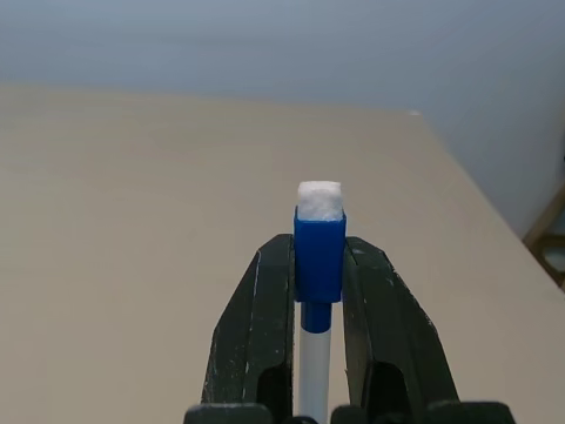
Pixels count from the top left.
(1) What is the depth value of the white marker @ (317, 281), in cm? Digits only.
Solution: 12.5
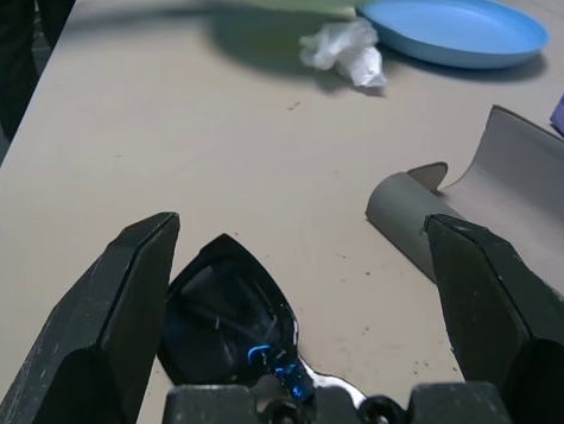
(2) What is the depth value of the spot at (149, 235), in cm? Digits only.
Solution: 10.4
